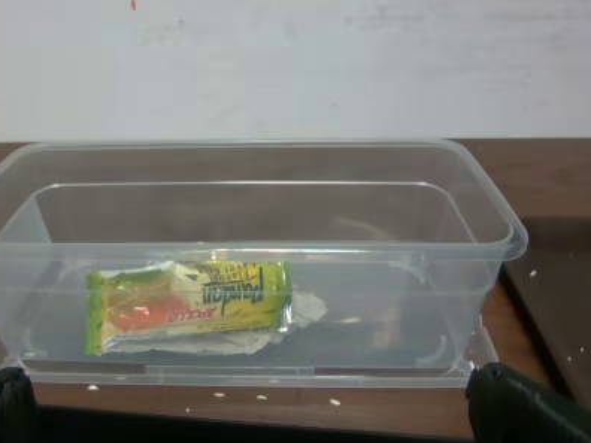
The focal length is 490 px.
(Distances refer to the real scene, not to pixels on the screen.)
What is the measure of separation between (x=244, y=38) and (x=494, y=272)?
41.9 cm

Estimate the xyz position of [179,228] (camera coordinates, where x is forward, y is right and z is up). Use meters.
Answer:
(0.397, -0.097, -0.006)

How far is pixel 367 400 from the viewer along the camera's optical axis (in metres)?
0.29

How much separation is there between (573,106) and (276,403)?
1.734ft

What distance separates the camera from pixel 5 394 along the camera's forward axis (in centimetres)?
8.1

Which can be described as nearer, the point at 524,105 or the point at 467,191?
the point at 467,191

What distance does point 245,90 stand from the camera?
0.59 m

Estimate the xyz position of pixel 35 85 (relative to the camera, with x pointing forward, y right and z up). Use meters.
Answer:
(0.586, -0.332, 0.174)

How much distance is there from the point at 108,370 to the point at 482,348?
23.8cm

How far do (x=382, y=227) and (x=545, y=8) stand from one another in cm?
34.8

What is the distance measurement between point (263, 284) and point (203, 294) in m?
0.04

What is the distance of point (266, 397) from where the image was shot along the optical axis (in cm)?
28.9

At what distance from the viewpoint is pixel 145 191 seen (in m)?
0.37

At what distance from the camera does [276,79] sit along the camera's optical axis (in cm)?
58.6

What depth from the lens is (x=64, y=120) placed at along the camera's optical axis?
0.61m

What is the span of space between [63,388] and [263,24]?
0.44m

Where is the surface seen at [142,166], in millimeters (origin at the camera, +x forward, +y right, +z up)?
(352, -114, 41)

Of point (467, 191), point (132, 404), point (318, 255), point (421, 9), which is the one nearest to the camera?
point (318, 255)

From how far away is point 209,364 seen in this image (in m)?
0.30

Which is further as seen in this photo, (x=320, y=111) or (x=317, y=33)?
(x=320, y=111)

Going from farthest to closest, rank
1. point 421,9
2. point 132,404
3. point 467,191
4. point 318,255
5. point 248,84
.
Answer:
1. point 248,84
2. point 421,9
3. point 467,191
4. point 132,404
5. point 318,255

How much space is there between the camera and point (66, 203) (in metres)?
0.37

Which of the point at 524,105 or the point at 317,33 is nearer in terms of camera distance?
the point at 317,33
